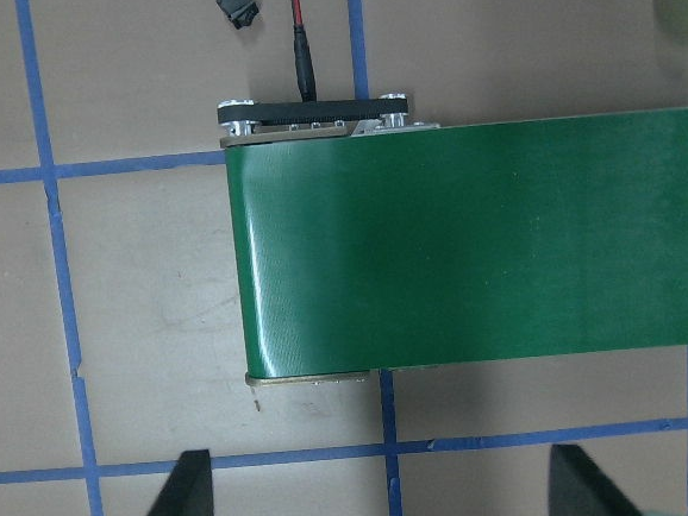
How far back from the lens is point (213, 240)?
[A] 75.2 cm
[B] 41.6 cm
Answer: B
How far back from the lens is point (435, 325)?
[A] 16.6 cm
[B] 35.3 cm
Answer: B
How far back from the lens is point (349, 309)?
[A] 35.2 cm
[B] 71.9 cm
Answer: A
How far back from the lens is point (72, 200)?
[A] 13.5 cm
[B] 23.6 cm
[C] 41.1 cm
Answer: C
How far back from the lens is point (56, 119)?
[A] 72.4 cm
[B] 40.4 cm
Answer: B
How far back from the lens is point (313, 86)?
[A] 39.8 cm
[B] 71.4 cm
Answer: A
